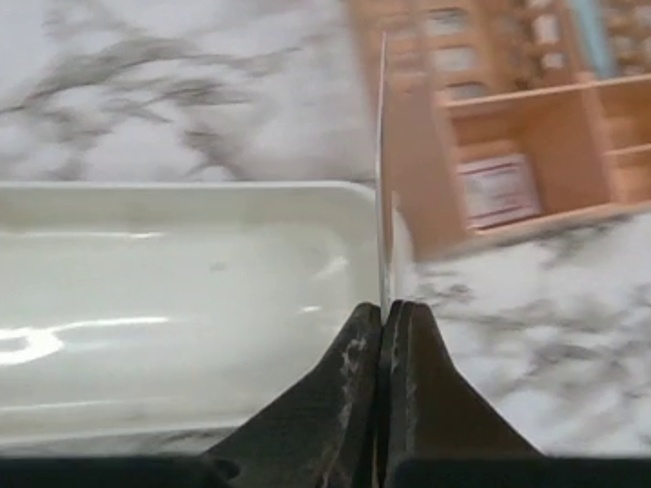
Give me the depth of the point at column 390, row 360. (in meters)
0.112 meters
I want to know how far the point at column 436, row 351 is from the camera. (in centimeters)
11.5 centimeters
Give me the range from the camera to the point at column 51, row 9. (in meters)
0.415 meters
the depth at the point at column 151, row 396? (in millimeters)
396 millimeters
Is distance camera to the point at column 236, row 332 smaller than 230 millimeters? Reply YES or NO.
NO
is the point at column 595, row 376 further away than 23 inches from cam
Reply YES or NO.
NO
